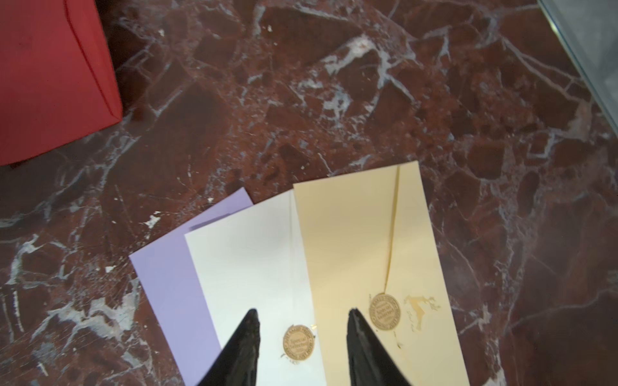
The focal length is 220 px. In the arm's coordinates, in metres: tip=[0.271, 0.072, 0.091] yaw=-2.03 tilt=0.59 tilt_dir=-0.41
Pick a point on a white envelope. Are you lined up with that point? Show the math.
White envelope: at (248, 267)
Spot straight below the gripper: (306, 273)
Error right in the image ≈ -0.049 m
Error up in the image ≈ 0.004 m
Image right, in the arm's axes = (cos(yaw), sin(yaw)) = (cos(-2.03), sin(-2.03)) = (-0.443, -0.896)
Image up, in the arm's axes = (-sin(yaw), cos(yaw)) = (0.896, -0.443)
Move = error right × image right + error up × image up = -0.049 × (-0.443, -0.896) + 0.004 × (0.896, -0.443) = (0.025, 0.042) m
New position = tip + move = (0.271, 0.072) + (0.025, 0.042) = (0.296, 0.114) m
Length of the move = √(0.025² + 0.042²) = 0.049 m
Lined up (within 0.02 m)? 0.049 ≥ 0.02, so no
